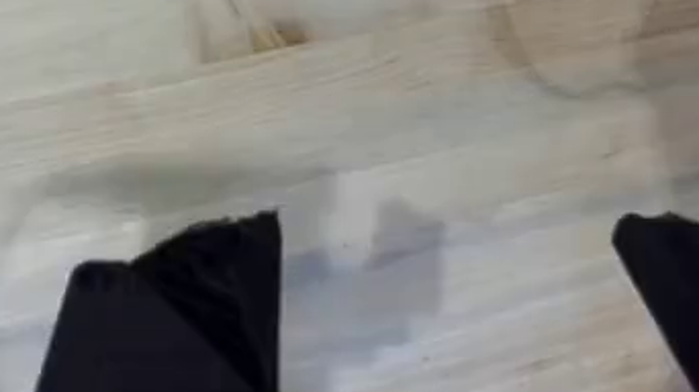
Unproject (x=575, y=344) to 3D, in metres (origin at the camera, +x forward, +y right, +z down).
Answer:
(0.537, 0.155, 0.103)

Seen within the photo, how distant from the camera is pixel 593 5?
0.55m

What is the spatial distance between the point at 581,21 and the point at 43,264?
1.330 ft

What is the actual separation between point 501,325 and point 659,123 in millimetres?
186

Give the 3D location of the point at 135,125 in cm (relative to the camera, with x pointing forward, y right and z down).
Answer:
(47.4, -14.0, -4.6)

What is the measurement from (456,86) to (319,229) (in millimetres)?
138

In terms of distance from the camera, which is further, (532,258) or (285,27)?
(532,258)

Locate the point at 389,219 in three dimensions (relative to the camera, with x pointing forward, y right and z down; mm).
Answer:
(510, 26, 16)

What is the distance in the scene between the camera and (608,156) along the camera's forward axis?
0.55 metres

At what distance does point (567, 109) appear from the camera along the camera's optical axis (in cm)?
54.1

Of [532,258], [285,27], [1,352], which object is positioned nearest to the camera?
[1,352]

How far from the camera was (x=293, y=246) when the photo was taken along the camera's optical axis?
49.4 cm

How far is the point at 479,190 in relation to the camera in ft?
1.72

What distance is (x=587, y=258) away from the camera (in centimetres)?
54.1

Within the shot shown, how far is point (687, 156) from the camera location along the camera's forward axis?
0.56 meters

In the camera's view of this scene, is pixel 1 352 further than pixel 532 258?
No

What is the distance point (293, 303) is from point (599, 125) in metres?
0.25

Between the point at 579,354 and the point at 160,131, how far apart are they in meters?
0.33

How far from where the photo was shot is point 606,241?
0.54m

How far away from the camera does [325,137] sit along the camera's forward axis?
1.647 feet

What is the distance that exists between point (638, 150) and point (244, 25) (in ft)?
0.96

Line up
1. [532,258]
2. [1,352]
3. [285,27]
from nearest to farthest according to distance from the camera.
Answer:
[1,352], [285,27], [532,258]

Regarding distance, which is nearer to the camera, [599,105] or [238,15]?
[238,15]
